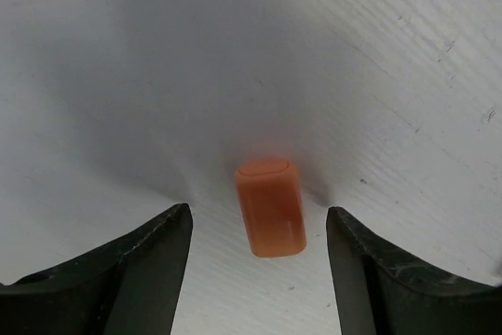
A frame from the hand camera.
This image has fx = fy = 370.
Which direction and how far sideways to align the fingertips with the orange cap in mm?
Should be 5 millimeters right.
Camera distance of the orange cap in mm?
137 millimeters from the camera.
